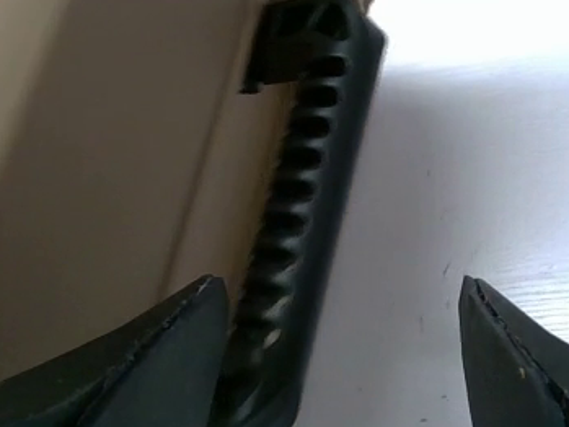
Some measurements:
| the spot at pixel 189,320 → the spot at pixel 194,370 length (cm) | 1 |
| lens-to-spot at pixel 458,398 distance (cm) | 43 |
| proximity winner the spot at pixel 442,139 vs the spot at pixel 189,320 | spot at pixel 189,320 |
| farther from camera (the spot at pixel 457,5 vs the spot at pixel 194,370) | spot at pixel 457,5 |
